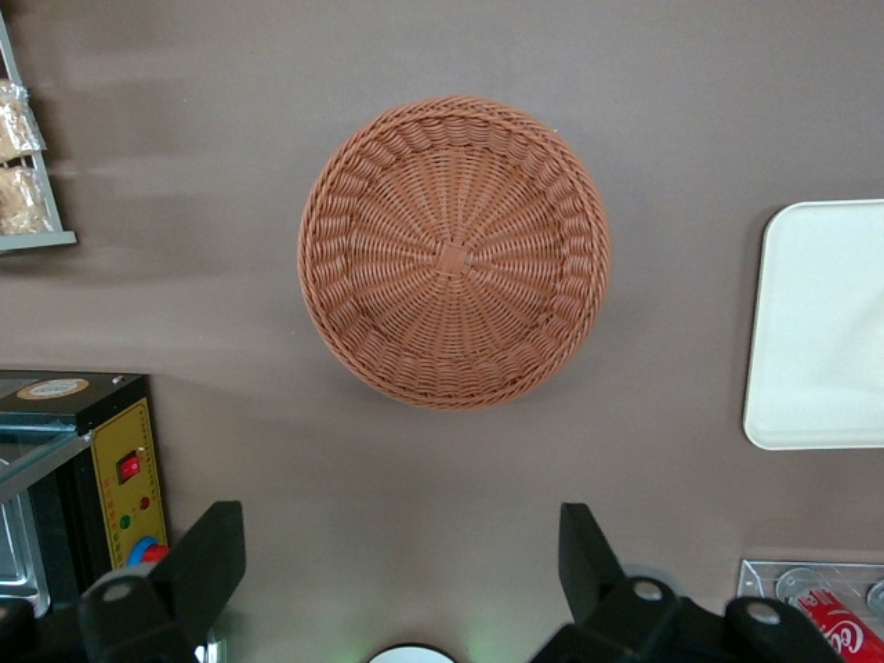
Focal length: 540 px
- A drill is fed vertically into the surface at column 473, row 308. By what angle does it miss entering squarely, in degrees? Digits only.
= 1
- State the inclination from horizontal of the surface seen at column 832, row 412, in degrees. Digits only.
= 0
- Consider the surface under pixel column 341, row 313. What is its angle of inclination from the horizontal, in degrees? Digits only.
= 57
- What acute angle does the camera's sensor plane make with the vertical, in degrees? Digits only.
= 75
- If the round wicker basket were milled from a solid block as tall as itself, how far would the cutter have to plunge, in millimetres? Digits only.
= 46
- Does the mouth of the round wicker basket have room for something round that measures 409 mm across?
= No
